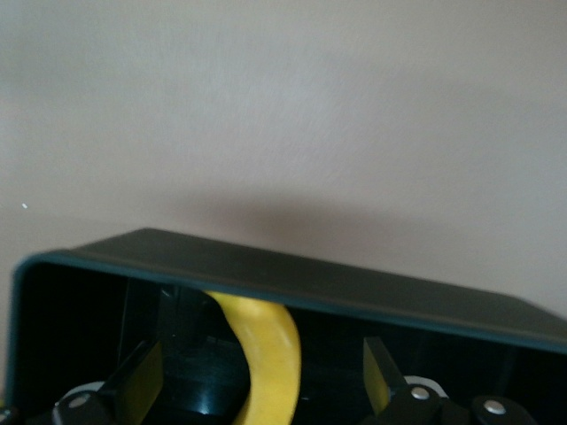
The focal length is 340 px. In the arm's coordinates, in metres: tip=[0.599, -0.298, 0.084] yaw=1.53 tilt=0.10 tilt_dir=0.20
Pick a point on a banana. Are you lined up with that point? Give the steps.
Banana: at (262, 325)
Going straight down, the gripper lands at: (269, 276)
Gap right in the picture ≈ -0.005 m
Gap up in the picture ≈ -0.022 m
Picture right, in the arm's axes = (cos(yaw), sin(yaw)) = (cos(1.53), sin(1.53)) = (0.041, 0.999)
Picture up, in the arm's axes = (-sin(yaw), cos(yaw)) = (-0.999, 0.041)
Move = gap right · picture right + gap up · picture up = -0.005 · (0.041, 0.999) + (-0.022) · (-0.999, 0.041) = (0.022, -0.006) m
Target = tip + move = (0.599, -0.298) + (0.022, -0.006) = (0.621, -0.304) m
Length of the move = √(0.022² + (-0.006)²) = 0.023 m
Lined up (within 0.02 m)? 0.023 ≥ 0.02, so no
